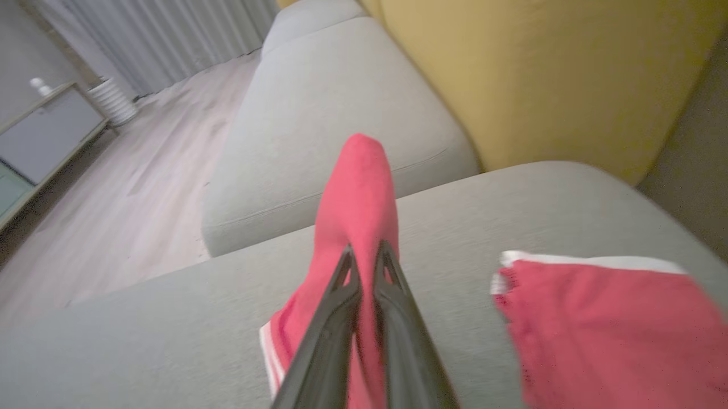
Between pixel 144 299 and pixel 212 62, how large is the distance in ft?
11.48

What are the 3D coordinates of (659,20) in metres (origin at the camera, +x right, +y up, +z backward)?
(0.354, 0.249, -0.311)

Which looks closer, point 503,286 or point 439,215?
point 503,286

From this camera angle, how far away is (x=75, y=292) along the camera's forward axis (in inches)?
43.18

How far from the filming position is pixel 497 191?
0.34 m

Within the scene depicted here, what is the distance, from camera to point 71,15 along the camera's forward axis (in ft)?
8.15

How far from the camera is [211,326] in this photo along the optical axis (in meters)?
0.31

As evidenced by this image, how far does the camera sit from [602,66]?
0.35 m

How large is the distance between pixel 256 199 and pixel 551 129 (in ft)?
1.64

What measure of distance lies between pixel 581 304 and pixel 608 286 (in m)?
0.03

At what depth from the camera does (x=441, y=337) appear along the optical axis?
23.8 centimetres

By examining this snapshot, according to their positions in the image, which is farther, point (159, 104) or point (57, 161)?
point (159, 104)

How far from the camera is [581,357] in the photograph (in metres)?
0.16

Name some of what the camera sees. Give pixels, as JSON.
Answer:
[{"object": "red garment", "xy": [355, 188]}]

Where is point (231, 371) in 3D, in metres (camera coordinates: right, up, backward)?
(-0.129, -0.139, -0.267)

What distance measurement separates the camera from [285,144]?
0.58 meters

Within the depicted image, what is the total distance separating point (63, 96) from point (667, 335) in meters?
3.20

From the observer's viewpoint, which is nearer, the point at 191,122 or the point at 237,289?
the point at 237,289
